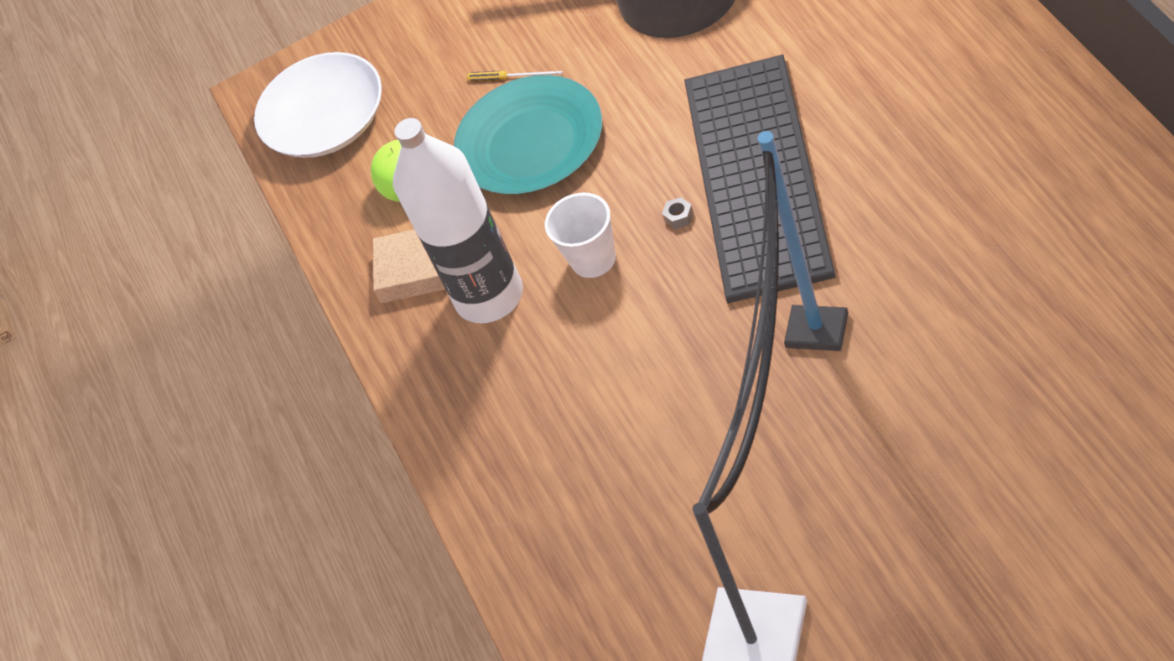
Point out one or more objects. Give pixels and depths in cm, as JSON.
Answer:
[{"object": "screwdriver", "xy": [500, 75], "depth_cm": 258.4}, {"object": "plate", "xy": [529, 133], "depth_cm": 252.1}]

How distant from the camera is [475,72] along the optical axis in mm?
2597

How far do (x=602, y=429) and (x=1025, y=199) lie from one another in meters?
0.56

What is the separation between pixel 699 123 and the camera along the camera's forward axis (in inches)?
96.27

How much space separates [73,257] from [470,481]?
153.1cm

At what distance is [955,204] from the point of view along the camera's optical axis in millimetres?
2294

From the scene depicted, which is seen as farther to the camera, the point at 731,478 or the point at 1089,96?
the point at 1089,96

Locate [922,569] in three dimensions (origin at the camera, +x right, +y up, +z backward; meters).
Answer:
(0.348, -0.249, -2.035)

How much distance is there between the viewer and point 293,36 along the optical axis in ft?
12.17

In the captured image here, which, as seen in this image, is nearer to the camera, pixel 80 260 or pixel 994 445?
pixel 994 445

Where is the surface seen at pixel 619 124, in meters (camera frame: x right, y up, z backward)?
(0.041, 0.263, -2.497)

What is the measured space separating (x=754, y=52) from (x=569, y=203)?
0.35 metres

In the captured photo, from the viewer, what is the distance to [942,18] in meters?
2.46

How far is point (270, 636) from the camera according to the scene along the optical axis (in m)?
2.95

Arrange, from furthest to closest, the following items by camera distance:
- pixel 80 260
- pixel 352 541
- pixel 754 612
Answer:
pixel 80 260 > pixel 352 541 > pixel 754 612

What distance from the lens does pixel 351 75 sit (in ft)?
8.67

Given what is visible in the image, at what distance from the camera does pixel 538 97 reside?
2.54 m

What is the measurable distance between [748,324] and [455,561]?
43.4 cm
